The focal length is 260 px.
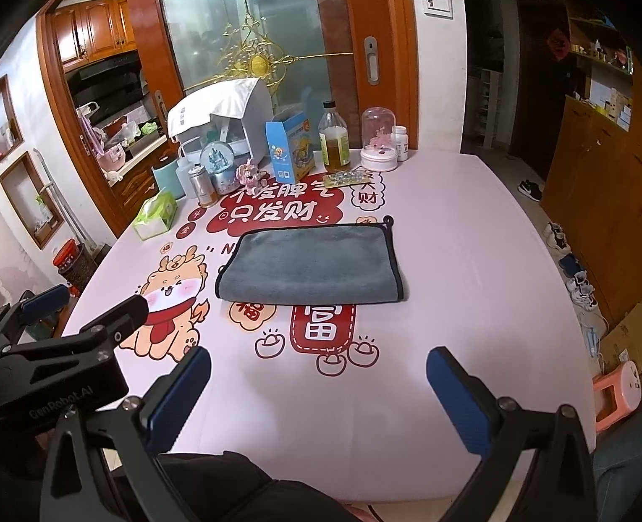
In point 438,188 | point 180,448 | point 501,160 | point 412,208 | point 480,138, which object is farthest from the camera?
point 480,138

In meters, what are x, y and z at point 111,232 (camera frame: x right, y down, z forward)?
(-1.332, -0.204, 1.224)

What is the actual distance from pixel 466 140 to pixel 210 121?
318.7 centimetres

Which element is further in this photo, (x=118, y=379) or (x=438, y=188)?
(x=438, y=188)

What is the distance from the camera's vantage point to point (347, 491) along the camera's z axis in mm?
203

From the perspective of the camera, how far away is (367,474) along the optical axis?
0.215 metres

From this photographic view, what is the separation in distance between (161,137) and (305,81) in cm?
156.4

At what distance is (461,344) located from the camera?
1.020 ft

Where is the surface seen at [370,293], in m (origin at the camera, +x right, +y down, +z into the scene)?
(0.073, 0.048, 0.370)

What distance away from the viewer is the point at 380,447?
23.7 centimetres

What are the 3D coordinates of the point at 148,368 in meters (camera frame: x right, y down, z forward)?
(-0.294, 0.179, 0.335)

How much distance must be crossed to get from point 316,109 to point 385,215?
512mm

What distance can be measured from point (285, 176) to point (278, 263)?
312mm

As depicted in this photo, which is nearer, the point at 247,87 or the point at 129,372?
the point at 129,372

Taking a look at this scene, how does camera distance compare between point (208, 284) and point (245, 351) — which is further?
point (208, 284)

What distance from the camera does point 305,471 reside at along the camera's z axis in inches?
8.89

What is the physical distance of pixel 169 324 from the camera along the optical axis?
39.7cm

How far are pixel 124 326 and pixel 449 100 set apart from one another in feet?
3.008

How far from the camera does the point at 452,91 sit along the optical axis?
604 millimetres

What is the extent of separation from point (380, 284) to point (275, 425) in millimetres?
246

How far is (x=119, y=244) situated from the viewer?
0.618 meters

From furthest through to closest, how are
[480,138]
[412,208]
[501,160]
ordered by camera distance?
[480,138], [501,160], [412,208]

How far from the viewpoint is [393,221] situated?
0.508 m
